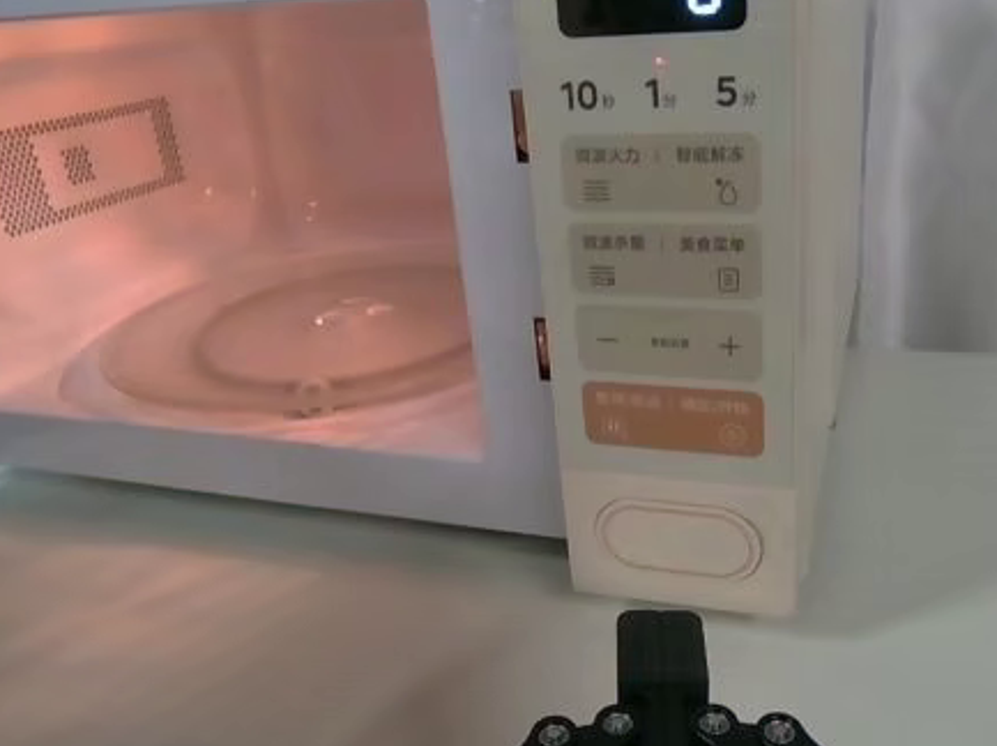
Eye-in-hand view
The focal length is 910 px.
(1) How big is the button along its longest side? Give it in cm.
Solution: 5.7 cm
